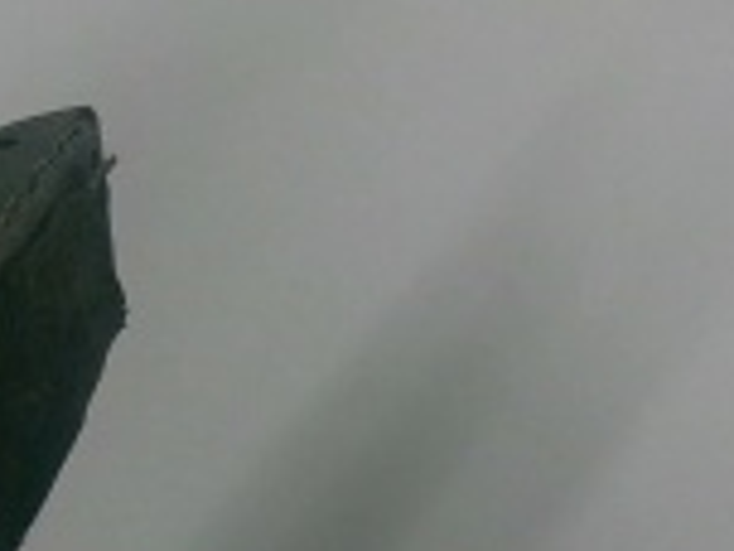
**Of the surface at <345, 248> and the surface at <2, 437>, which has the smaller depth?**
The surface at <2, 437>

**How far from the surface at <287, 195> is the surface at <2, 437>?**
10.3 cm

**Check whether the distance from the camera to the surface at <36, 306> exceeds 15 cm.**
No

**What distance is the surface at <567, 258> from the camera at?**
18.0 cm

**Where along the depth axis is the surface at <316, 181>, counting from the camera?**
18.1 cm

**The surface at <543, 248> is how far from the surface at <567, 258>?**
0.4 cm

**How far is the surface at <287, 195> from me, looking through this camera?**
17.9 cm

